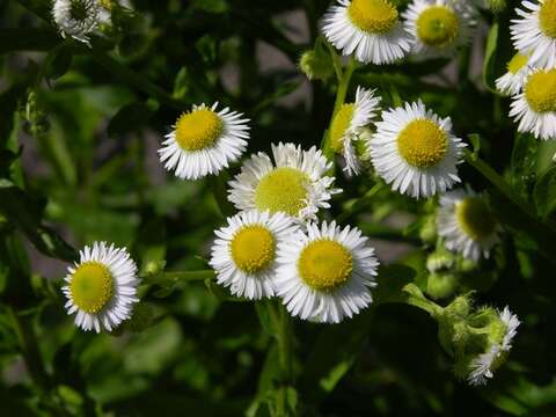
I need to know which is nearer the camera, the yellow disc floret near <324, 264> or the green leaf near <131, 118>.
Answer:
the yellow disc floret
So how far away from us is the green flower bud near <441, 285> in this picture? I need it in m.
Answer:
0.259 m
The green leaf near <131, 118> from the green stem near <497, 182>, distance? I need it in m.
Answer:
0.072 m
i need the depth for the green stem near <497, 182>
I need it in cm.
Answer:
23.7 cm
